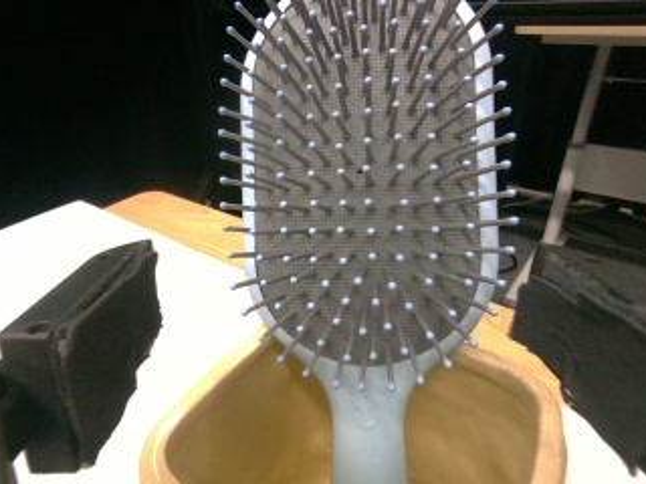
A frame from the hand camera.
Q1. Between the point at (x=404, y=277) and the point at (x=75, y=111), what's closest to the camera? Answer in a sentence.
A1. That would be the point at (x=404, y=277).

Q2. camera-to-point at (x=19, y=126) minus camera-to-point at (x=217, y=337)? Round it. Tell me briefly.
A2. 62 centimetres.

Q3. Can you tell if the point at (x=269, y=208) is more than 5 centimetres away from the camera?
A3. yep

